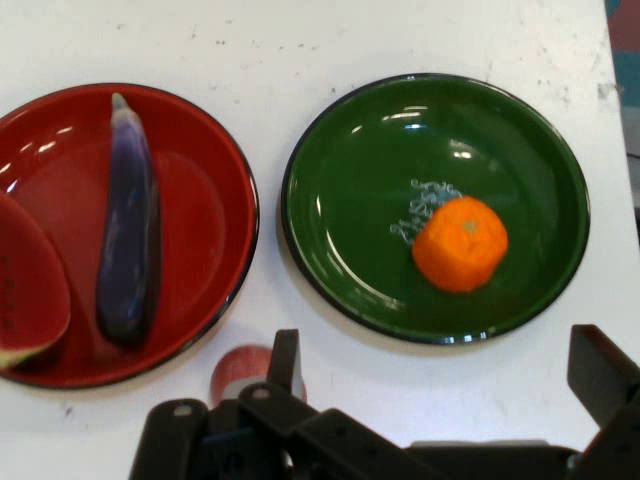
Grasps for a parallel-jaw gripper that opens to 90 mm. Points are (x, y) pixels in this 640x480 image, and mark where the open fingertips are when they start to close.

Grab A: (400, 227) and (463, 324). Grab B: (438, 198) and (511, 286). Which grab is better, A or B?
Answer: B

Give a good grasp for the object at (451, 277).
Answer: [[407, 226], [509, 275]]

